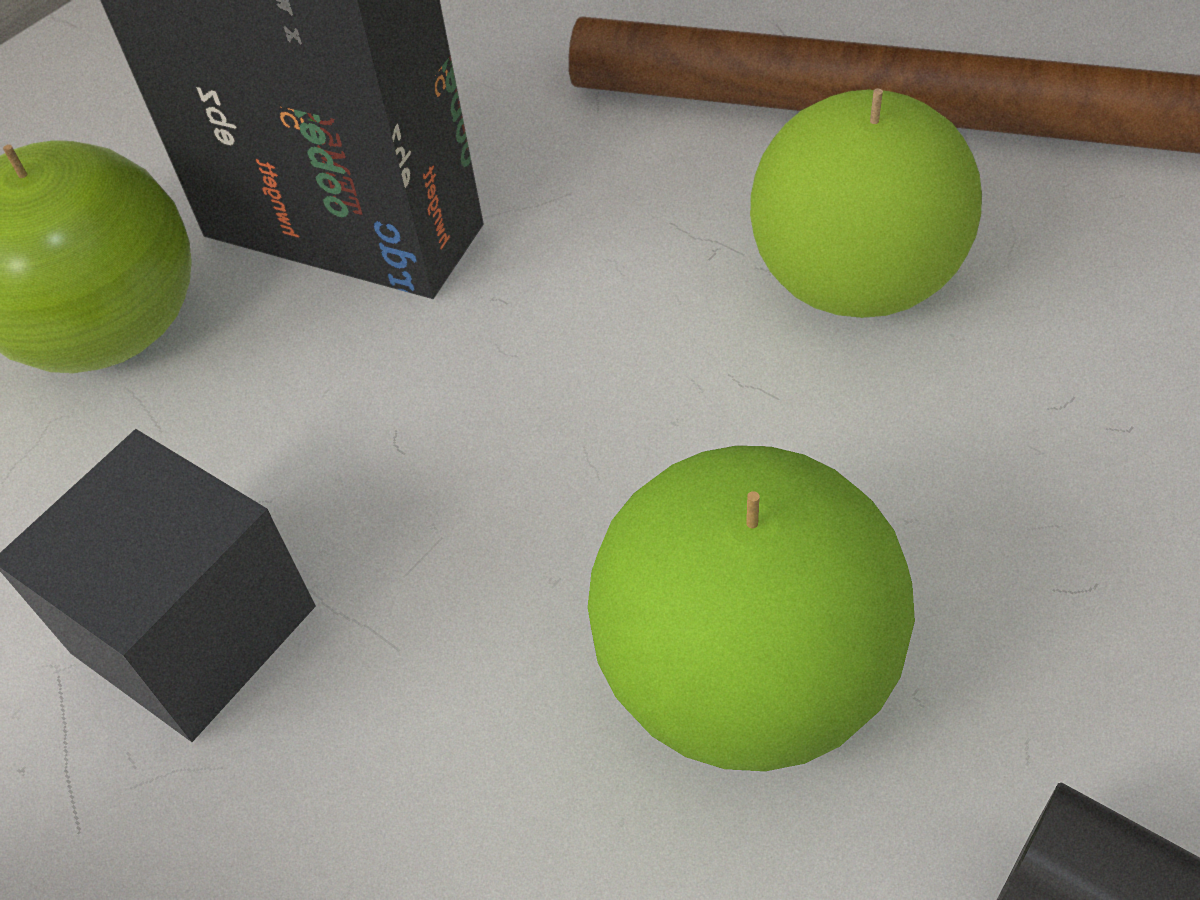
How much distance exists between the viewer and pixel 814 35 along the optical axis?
48.5cm

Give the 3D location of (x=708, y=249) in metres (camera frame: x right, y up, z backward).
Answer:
(0.036, 0.066, -0.420)

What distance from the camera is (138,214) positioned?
0.372 metres

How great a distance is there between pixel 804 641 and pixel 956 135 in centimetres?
17.5

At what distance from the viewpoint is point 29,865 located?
31.0 centimetres

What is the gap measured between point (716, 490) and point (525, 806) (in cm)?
9.5

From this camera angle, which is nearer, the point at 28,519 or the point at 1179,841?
the point at 1179,841

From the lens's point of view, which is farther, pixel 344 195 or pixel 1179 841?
pixel 344 195

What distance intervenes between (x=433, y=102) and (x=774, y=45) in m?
0.133

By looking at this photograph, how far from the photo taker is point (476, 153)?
458 millimetres

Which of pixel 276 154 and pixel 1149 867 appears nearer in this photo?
pixel 1149 867

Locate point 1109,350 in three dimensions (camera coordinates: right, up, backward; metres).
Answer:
(0.153, 0.030, -0.382)

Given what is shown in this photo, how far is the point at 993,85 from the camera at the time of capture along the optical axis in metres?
0.425

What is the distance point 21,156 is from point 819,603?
26.8 centimetres

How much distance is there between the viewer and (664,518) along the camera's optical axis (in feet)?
0.913

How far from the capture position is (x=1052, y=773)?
0.305m

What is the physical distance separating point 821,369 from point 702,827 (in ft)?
0.484

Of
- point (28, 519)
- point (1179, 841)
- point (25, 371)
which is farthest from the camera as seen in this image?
point (25, 371)

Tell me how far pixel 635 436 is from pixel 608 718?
9.0 centimetres

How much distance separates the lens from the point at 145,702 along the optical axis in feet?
1.063

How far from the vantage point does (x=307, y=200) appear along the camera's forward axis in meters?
0.400

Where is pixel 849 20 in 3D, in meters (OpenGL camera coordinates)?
(0.096, 0.166, -0.489)

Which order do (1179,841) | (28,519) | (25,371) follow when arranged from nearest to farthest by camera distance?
(1179,841) → (28,519) → (25,371)
